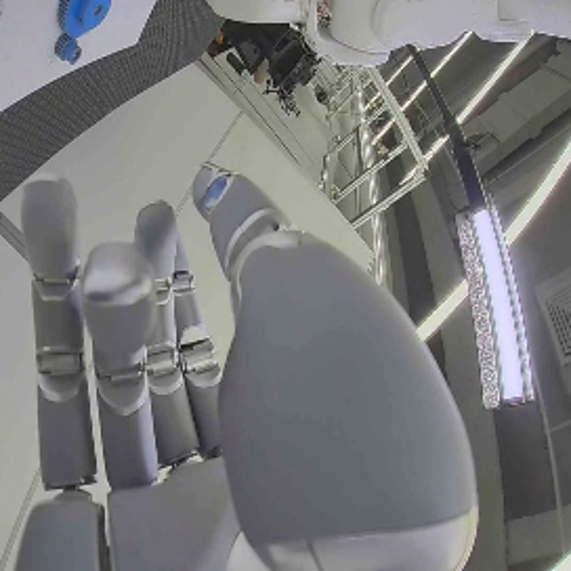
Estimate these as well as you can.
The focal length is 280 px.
[request] How far is the spot at (189, 150) from the spot at (64, 139)? I need it in millimeters.
[reply] 1053 millimeters
[request] what's the real distance the spot at (173, 93) to the spot at (43, 133)
I need it in millimeters.
[reply] 1117 millimeters
[request] Which of these two is further from the camera: the spot at (173, 93), the spot at (64, 139)?
[reply] the spot at (173, 93)
[request] The spot at (61, 129) or the spot at (114, 129): which one is farther away from the camera?
[reply] the spot at (114, 129)
